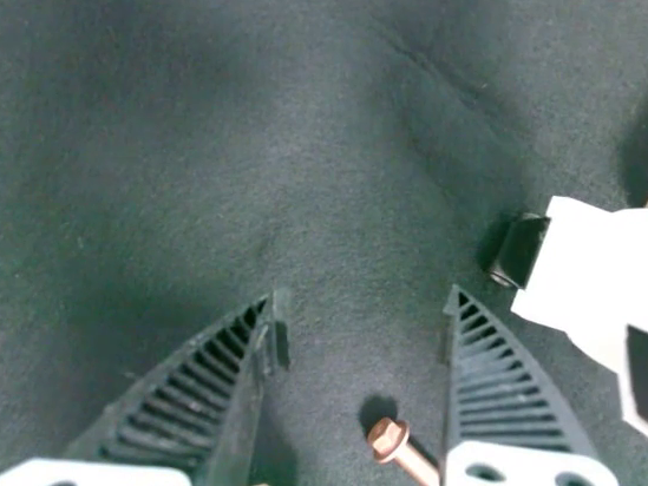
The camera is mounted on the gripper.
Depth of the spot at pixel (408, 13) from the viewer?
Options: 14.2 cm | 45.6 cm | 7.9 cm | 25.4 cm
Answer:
25.4 cm
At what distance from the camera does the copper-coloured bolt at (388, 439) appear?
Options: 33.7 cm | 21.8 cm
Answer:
21.8 cm
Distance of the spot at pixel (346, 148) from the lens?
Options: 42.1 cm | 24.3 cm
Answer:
24.3 cm
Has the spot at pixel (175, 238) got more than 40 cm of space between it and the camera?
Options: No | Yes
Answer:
No
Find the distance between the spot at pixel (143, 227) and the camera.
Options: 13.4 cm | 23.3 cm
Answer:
23.3 cm
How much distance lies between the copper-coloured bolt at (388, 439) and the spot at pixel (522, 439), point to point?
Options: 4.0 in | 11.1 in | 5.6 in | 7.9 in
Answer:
5.6 in
